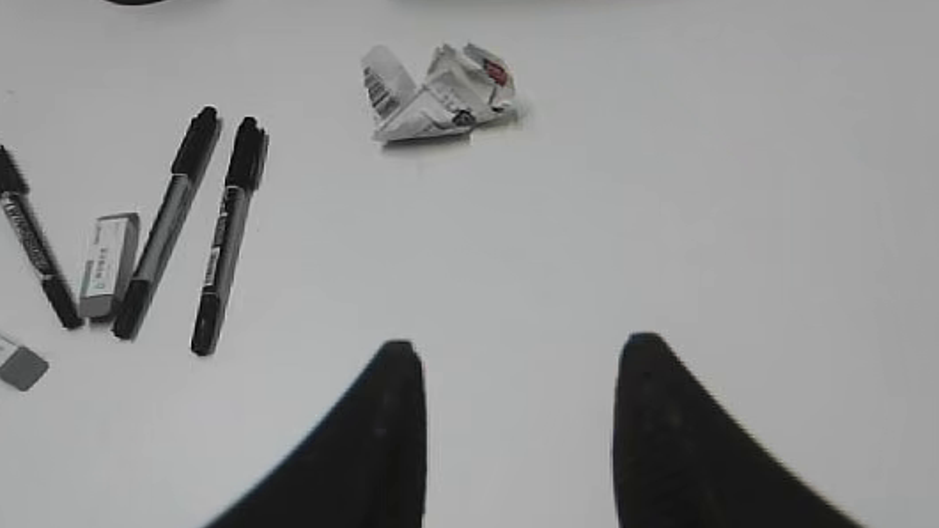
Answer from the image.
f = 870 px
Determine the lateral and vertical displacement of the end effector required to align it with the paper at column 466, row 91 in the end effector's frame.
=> 2.3 cm left, 4.6 cm down
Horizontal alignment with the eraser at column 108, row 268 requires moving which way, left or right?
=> left
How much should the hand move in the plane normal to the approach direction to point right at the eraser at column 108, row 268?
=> 18.1 cm left, 10.6 cm down
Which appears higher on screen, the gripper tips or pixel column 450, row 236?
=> pixel column 450, row 236
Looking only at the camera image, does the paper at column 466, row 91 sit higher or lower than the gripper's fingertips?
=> higher
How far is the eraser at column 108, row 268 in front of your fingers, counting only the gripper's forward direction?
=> 25.4 cm
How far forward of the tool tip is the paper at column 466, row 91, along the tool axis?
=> 32.8 cm
